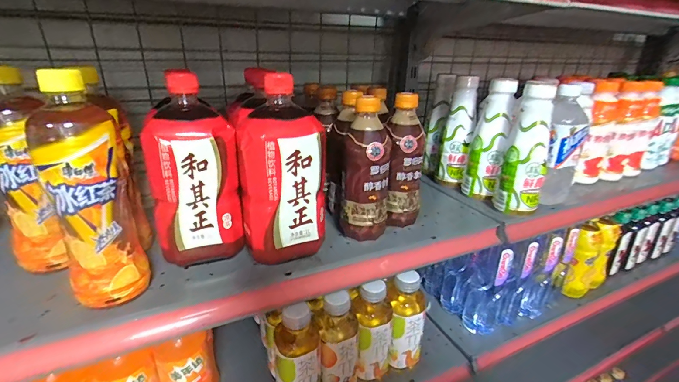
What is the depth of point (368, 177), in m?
0.425
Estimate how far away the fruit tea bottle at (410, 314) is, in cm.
59.1
